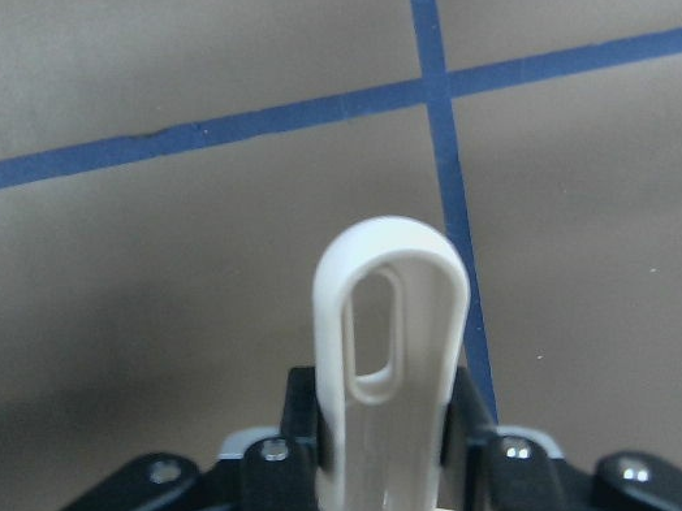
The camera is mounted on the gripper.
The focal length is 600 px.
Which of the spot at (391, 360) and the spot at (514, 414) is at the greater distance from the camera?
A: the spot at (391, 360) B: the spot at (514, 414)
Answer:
B
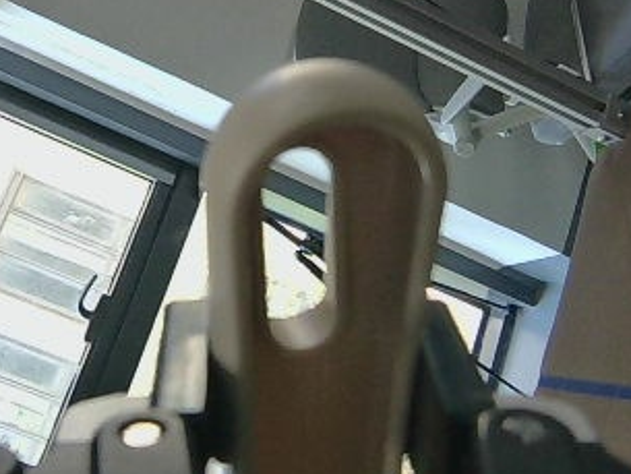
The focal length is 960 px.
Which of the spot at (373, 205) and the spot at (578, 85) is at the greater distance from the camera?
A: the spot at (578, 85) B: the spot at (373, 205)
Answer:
A
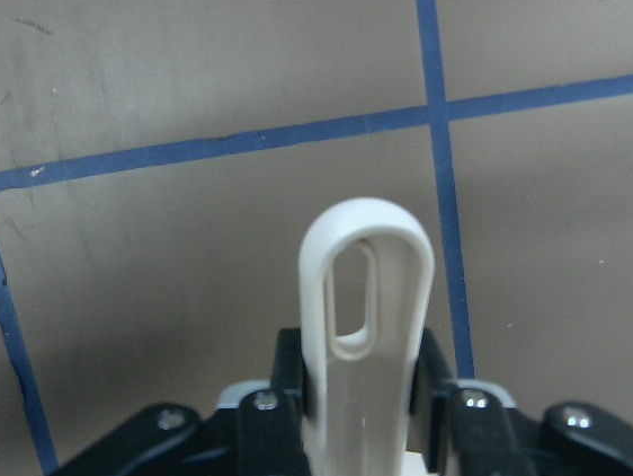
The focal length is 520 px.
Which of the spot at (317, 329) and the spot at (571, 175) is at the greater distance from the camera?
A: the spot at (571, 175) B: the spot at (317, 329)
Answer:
A
